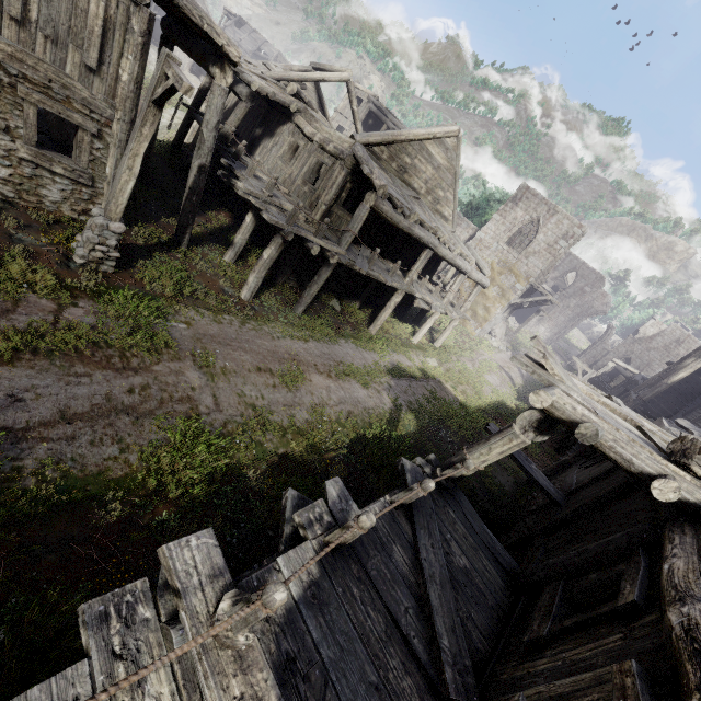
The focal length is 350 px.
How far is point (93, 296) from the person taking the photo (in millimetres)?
7496

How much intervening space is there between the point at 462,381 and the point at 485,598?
1529 cm

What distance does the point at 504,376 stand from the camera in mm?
26766

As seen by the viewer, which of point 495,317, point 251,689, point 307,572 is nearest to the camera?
point 251,689

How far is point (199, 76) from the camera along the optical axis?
38.9 m

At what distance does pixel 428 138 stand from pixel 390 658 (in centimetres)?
1615

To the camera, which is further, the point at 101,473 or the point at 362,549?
the point at 101,473

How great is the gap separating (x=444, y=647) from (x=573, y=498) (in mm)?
6736

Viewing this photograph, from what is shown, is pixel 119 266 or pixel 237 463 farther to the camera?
pixel 119 266

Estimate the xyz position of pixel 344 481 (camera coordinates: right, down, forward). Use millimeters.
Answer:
(-144, 3122, 8359)

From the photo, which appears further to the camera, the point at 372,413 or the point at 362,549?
the point at 372,413

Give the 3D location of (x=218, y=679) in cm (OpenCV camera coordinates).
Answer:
(-106, 265, 282)

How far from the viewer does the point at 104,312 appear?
23.8 ft

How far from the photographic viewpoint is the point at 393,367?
49.2 ft

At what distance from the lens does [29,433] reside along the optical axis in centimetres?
484

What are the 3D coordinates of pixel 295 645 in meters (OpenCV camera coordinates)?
(-0.53, 2.82, 3.35)

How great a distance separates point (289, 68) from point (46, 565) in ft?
89.0

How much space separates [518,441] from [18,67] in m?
12.0

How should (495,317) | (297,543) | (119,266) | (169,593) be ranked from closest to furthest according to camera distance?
1. (169,593)
2. (297,543)
3. (119,266)
4. (495,317)

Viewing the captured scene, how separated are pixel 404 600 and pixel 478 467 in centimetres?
285

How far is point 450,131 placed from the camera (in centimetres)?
1461

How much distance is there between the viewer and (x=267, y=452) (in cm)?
752

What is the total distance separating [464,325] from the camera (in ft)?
100
